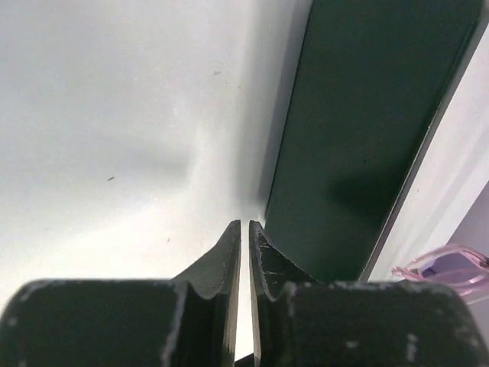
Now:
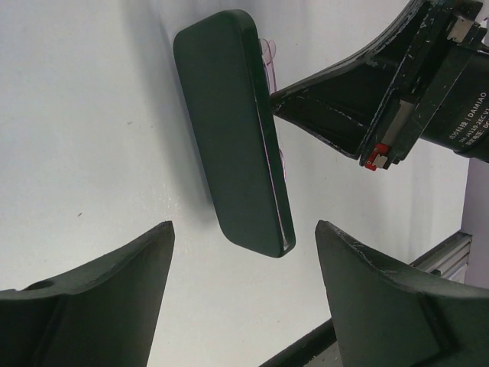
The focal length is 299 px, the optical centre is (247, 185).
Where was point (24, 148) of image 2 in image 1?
[67, 63]
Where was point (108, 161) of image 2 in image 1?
[172, 117]
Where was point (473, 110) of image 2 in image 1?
out of view
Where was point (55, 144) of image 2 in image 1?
[112, 70]
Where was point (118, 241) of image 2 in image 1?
[145, 221]
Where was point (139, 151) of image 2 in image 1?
[212, 115]
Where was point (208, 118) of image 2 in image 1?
[325, 110]
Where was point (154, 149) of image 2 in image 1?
[230, 118]
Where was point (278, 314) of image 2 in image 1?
hidden
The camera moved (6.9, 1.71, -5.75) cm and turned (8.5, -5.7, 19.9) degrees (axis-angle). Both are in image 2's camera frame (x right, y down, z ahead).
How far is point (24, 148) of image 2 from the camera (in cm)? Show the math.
Same point in image 1: (67, 63)
Lens distortion: small
Without the rotation = (67, 63) rotated by (-8.5, 5.7, -19.9) degrees = (89, 173)
Disparity in x = 89 - 24 = 65 px
Pixels from centre = 89 - 247 = -158 px
Depth = (focal length * move right - pixels from centre * move ahead) / disparity = (299 * 6.9 - (-158) * (-5.75)) / 65 = (2063.1 - 908.5) / 65 = 1154.6 / 65 = 17.8 cm
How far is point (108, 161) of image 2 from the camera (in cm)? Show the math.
Same point in image 1: (172, 117)
Lens distortion: small
Without the rotation = (172, 117) rotated by (-8.5, 5.7, -19.9) degrees = (193, 186)
Disparity in x = 193 - 108 = 85 px
Pixels from centre = 193 - 247 = -54 px
Depth = (focal length * move right - pixels from centre * move ahead) / disparity = (299 * 6.9 - (-54) * (-5.75)) / 85 = (2063.1 - 310.5) / 85 = 1752.6 / 85 = 20.6 cm
